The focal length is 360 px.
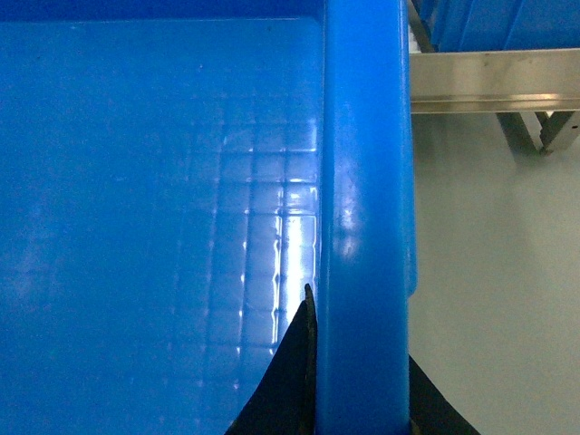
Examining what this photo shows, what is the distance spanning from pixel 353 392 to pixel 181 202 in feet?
0.669

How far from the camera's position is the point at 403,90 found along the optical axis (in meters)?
0.074

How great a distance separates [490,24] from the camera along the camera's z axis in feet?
1.618

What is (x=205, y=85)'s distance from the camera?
26.3 cm

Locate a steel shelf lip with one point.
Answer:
(493, 90)

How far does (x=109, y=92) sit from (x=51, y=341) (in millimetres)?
177

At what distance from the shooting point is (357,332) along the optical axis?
0.065 metres

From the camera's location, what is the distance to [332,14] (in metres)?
0.077

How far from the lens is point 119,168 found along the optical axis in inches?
9.80

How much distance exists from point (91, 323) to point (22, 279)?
6.3cm

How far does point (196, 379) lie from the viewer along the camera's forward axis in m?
0.211

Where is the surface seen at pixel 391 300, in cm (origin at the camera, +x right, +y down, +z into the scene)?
(1.7, 1.4, 6.6)

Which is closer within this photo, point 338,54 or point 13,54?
point 338,54

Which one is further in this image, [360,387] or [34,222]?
[34,222]

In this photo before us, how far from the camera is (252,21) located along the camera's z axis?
0.904 ft

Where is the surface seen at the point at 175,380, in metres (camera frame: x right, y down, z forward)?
(-0.071, 0.091, 0.211)

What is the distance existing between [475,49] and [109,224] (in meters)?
0.538
